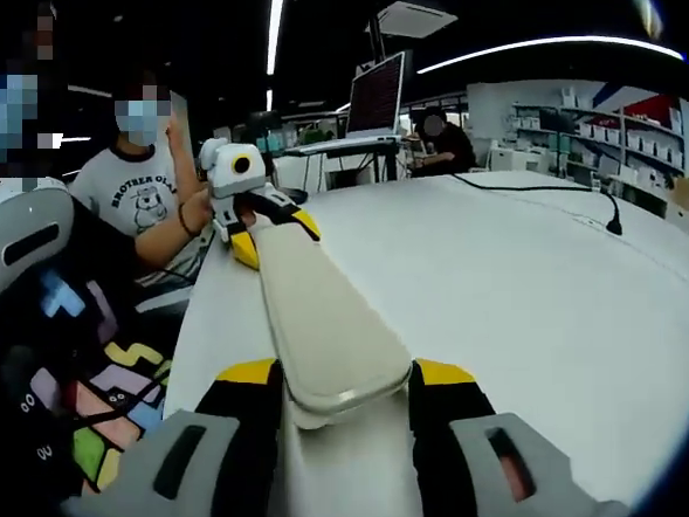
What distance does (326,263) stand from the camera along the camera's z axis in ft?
0.651

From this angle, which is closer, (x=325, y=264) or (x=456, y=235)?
(x=325, y=264)

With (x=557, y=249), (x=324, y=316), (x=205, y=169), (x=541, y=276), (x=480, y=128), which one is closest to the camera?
(x=324, y=316)

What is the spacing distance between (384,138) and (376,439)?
585 millimetres

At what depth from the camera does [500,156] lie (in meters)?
2.490

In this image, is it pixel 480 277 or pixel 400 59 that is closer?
pixel 480 277

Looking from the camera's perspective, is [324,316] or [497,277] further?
[497,277]

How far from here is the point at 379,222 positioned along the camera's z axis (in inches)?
13.53

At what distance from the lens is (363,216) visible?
1.237 ft

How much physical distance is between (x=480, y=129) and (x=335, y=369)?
6.024 m

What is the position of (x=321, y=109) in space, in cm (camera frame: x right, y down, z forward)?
(-54.5, -341.1, 490.0)

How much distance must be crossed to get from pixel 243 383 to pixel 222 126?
5.667 m

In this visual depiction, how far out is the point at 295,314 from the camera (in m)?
0.141

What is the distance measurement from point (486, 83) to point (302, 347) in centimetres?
613.5

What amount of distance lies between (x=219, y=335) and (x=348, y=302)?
0.332 feet

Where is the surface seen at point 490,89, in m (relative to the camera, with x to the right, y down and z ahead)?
(3.170, -3.640, 3.700)

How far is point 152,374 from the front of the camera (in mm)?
149

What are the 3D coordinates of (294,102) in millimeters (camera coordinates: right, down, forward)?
(-1138, -3487, 4649)

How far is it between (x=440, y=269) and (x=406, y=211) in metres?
0.189

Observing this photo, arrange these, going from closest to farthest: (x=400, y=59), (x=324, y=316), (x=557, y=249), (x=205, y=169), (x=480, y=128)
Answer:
(x=324, y=316), (x=557, y=249), (x=205, y=169), (x=400, y=59), (x=480, y=128)

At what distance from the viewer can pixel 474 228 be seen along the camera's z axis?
29.4 cm

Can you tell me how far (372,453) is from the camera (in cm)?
8.3

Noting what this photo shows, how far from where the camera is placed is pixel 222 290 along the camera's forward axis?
0.219 meters
